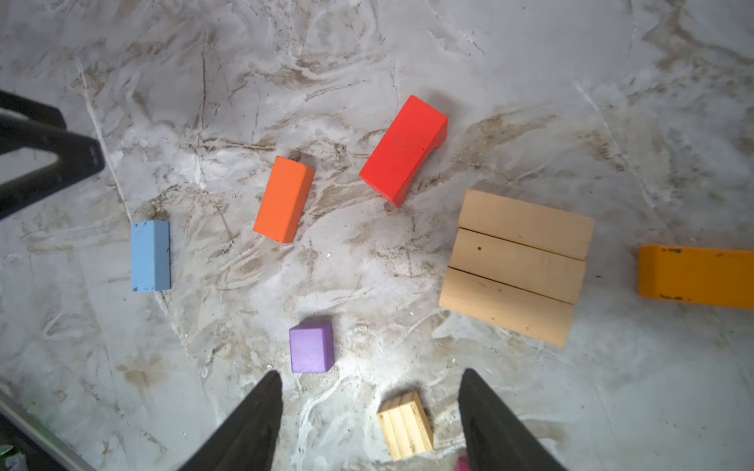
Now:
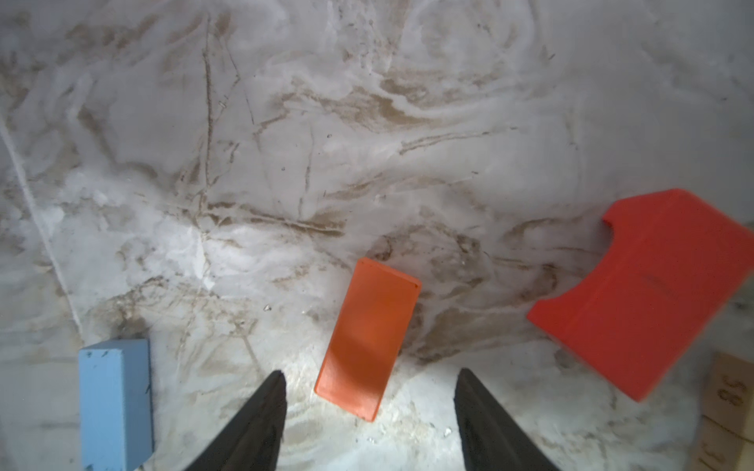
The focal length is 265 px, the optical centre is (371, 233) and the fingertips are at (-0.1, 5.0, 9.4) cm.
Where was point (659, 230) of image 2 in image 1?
[402, 116]
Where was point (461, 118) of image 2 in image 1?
[337, 78]
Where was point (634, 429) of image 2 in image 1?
[423, 242]
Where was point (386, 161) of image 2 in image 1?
[298, 106]
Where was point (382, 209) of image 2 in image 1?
[296, 133]
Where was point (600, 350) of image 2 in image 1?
[376, 177]
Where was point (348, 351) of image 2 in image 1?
[270, 205]
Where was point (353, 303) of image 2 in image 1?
[273, 180]
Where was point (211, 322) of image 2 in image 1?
[203, 208]
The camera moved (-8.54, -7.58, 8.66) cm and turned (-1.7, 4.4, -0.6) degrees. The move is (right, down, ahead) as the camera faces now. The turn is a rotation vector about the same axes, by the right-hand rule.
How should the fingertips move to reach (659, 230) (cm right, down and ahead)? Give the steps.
Same point in image 1: (402, 116)
Lens distortion: small
Corrected for the turn = (402, 116) rotated by (1.7, -4.4, 0.6) degrees = (383, 107)
Disparity in x = 383 - 659 = -276 px
Pixels from centre = 383 - 371 = 12 px
Depth = (focal length * move right - pixels from centre * move ahead) / disparity = (265 * (-8.54) - 12 * 8.66) / (-276) = (-2263.1 - 103.92) / (-276) = -2367.02 / (-276) = 8.6 cm
Right of the camera = (x - centre x) * depth / focal length = (659 - 371) * 8.6 / 265 = 9.3 cm
Down from the camera = (y - centre y) * depth / focal length = (230 - 233) * 8.6 / 265 = -0.1 cm
Offset = (right, down, depth) - fingertips = (9.3, -0.1, 8.6) - (-0.1, 5.0, 9.4) = (9.4, -5.1, -0.8) cm
Between the fingers? no
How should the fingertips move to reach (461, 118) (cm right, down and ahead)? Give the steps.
Same point in image 1: (337, 78)
Lens distortion: small
Corrected for the turn = (337, 78) rotated by (1.7, -4.4, 0.6) degrees = (317, 65)
Disparity in x = 317 - 461 = -144 px
Pixels from centre = 317 - 371 = -54 px
Depth = (focal length * move right - pixels from centre * move ahead) / disparity = (265 * (-8.54) - (-54) * 8.66) / (-144) = (-2263.1 - (-467.64)) / (-144) = -1795.46 / (-144) = 12.5 cm
Right of the camera ~ 4.2 cm
Down from the camera ~ -5.0 cm
Offset = (right, down, depth) - fingertips = (4.2, -5.0, 12.5) - (-0.1, 5.0, 9.4) = (4.3, -10.0, 3.1) cm
Between the fingers? no
